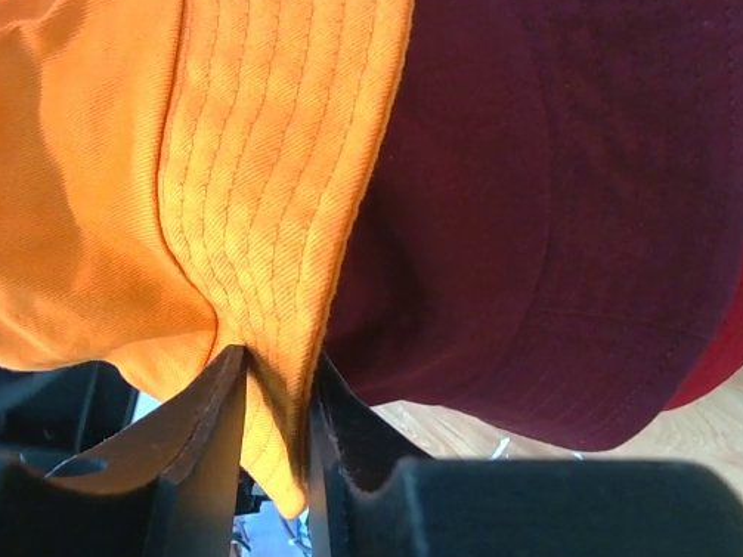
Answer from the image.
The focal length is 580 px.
Input: If the orange hat @ (130, 121) is tapped gently on its right side as the camera sees it, so it shifts a bit, are the maroon hat @ (547, 244) and the orange hat @ (130, 121) closer together or further apart afterwards?
Output: further apart
Input: In a mirror-image copy of this photo, is the maroon hat @ (547, 244) to the left or right of the orange hat @ (130, 121)?
Output: left
